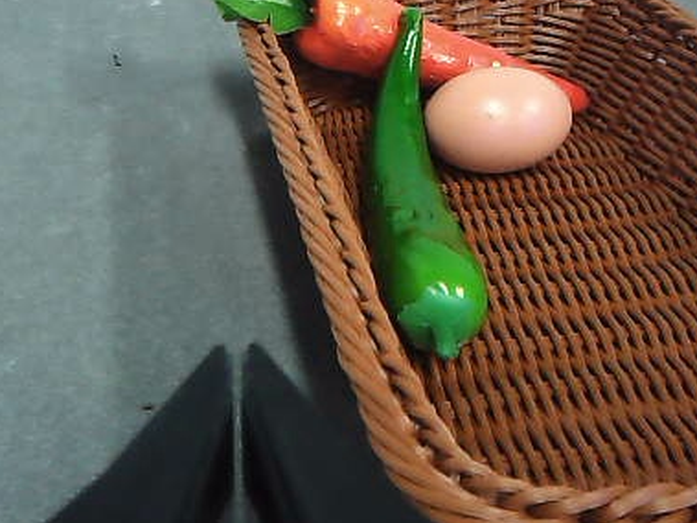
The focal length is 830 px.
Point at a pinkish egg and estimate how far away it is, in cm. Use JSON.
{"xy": [497, 116], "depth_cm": 33.6}
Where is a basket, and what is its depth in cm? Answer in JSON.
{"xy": [668, 330], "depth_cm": 28.2}
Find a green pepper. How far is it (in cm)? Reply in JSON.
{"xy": [420, 221], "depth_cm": 27.8}
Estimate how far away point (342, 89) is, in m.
0.41
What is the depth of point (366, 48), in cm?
36.9
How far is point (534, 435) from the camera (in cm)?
24.8
